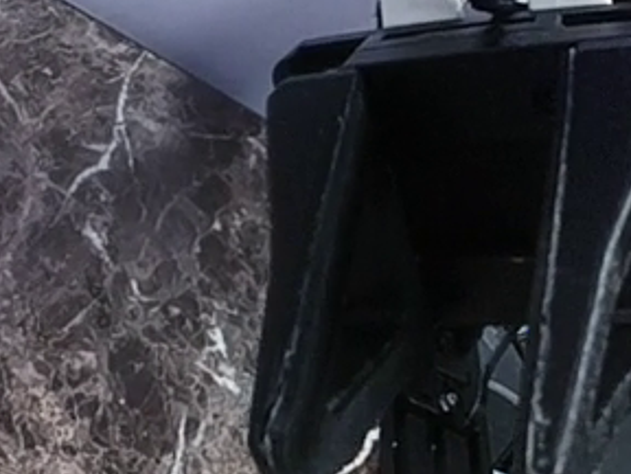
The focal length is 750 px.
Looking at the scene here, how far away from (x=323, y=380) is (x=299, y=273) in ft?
0.060

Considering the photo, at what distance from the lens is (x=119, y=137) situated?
49.5 centimetres

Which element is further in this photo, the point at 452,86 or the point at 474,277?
the point at 474,277

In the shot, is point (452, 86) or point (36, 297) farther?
point (36, 297)

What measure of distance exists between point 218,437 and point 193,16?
406 millimetres

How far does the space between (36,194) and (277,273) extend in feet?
1.088

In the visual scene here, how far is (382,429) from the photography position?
441mm

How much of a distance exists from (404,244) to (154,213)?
0.319 metres

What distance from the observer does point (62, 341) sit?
359mm

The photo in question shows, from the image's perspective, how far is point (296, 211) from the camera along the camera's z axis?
0.129 meters

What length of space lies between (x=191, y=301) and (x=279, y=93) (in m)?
0.294

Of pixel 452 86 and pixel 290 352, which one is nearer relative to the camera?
pixel 290 352

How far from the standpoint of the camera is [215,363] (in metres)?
0.406

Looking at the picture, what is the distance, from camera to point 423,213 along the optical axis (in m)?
0.166

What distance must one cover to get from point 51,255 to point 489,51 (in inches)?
12.29

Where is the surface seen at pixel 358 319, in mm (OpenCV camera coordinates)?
(8, 16, 145)

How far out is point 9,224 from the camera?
1.278ft

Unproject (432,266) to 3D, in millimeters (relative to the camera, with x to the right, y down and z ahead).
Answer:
(27, 7, 171)

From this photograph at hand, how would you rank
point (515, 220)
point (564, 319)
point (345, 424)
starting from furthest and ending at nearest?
point (515, 220)
point (345, 424)
point (564, 319)

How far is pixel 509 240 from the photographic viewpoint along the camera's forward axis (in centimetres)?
16.0

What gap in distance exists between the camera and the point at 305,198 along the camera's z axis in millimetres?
130

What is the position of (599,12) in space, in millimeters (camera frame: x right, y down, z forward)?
(58, -47, 143)

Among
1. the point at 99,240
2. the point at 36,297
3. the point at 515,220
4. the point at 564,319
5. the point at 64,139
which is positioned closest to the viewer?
the point at 564,319
